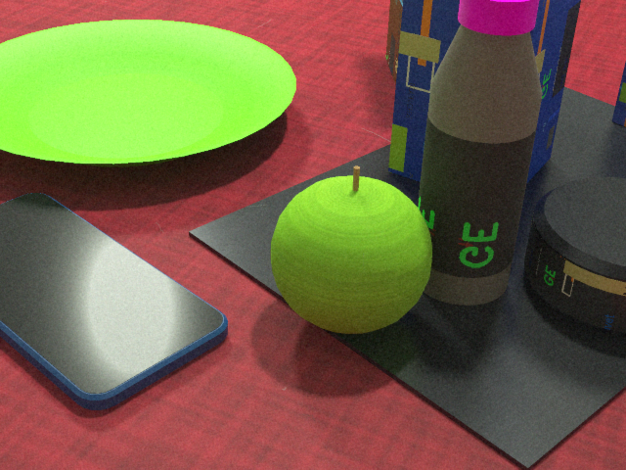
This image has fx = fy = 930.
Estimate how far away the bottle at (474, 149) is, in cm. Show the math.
Actual size ≈ 4.4 cm
Edges: (425, 143), (531, 156)
Size in the image = √((531 − 425)² + (156 − 143)²) = 107 px
Depth = focal length × actual size ÷ size in the image = 930 × 4.4 ÷ 107 = 38.2 cm
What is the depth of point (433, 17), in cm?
45.1
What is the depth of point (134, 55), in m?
0.616
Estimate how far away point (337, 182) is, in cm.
37.7
